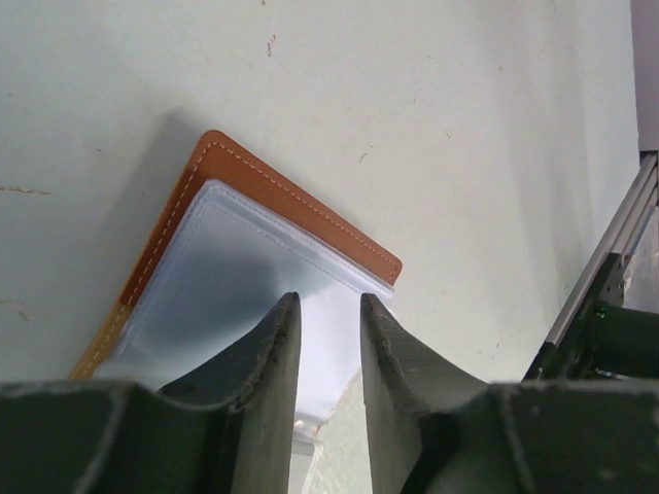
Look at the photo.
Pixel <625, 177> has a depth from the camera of 49.4 cm.
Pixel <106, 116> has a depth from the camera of 12.4 cm.
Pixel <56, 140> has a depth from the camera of 11.6 cm.
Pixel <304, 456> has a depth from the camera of 17.4 cm.
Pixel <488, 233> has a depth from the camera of 28.4 cm.
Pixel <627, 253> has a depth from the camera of 50.9 cm.
